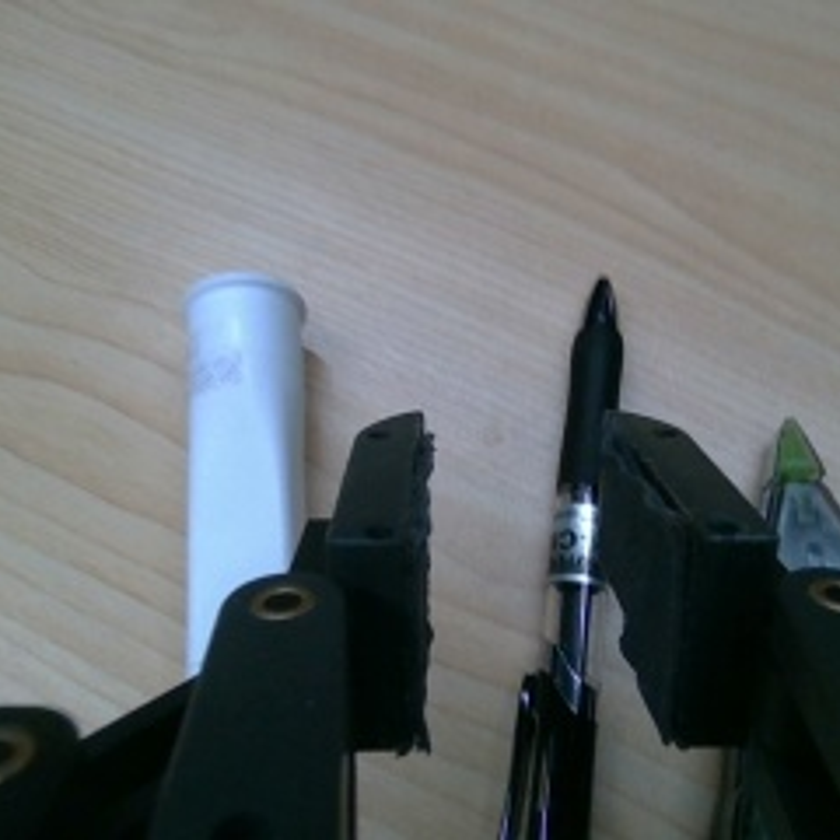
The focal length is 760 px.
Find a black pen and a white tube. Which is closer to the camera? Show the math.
Black pen: at (547, 806), depth ≈ 13.0 cm
White tube: at (243, 306), depth ≈ 15.4 cm
Depths: 13.0 < 15.4
Closer to the camera: black pen
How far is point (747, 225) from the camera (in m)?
0.191
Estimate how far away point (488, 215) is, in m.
0.195
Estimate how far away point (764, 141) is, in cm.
20.4
